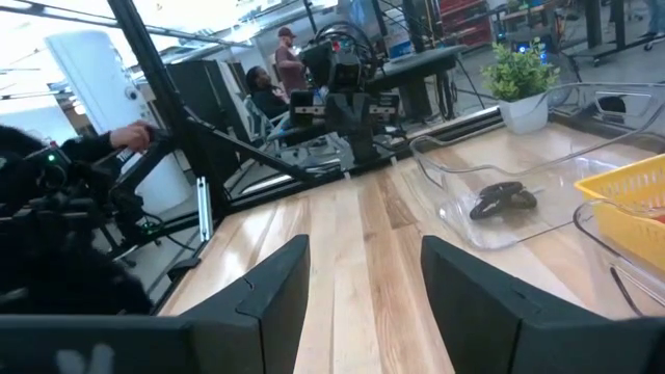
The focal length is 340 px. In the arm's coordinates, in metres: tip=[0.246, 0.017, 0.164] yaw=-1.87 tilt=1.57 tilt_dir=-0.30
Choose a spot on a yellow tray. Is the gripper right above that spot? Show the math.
Yellow tray: at (631, 186)
Where the gripper would land: below the image
Offset right in the image ≈ 0.261 m
Offset up in the image ≈ 0.224 m
Image right, in the arm's axes = (cos(yaw), sin(yaw)) = (cos(-1.87), sin(-1.87)) = (-0.295, -0.956)
Image up, in the arm's axes = (-sin(yaw), cos(yaw)) = (0.956, -0.295)
Move = offset right · image right + offset up · image up = 0.261 · (-0.295, -0.956) + 0.224 · (0.956, -0.295) = (0.137, -0.316) m
Goal = tip + move = (0.246, 0.017) + (0.137, -0.316) = (0.383, -0.299) m
Distance to move = √(0.137² + (-0.316)²) = 0.344 m
Lined up (within 0.02 m)? 0.344 ≥ 0.02, so no
